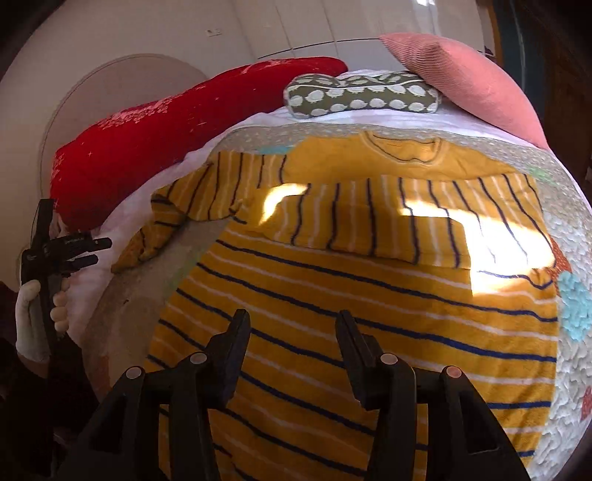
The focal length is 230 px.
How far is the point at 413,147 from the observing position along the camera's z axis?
0.29m

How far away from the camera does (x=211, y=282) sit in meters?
0.24

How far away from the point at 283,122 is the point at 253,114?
18.9 cm

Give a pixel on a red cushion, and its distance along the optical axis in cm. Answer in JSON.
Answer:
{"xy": [178, 137], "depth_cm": 52.1}

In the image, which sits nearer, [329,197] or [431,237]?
[431,237]

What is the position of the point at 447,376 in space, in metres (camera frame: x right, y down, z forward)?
(0.056, 0.044, 0.059)

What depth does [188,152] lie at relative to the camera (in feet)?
1.89

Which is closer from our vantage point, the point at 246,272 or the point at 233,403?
the point at 233,403

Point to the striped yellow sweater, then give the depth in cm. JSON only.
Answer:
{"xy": [355, 296], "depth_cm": 18.5}

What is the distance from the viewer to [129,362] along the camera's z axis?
7.65 inches

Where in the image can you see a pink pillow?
[470, 74]

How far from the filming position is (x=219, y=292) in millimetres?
225

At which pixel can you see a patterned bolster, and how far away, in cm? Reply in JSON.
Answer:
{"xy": [363, 97], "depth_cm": 43.3}

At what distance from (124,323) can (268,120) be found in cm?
54.5

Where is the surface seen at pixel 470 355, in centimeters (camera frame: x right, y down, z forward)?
(13.4, 7.6, 11.8)

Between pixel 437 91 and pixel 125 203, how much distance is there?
885 millimetres

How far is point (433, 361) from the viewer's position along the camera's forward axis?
125 millimetres

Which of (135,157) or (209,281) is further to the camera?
(135,157)

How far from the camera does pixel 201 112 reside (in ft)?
1.69

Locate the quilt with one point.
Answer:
[570,363]

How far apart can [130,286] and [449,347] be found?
38.8 cm

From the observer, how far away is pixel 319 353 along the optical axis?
16.0 cm
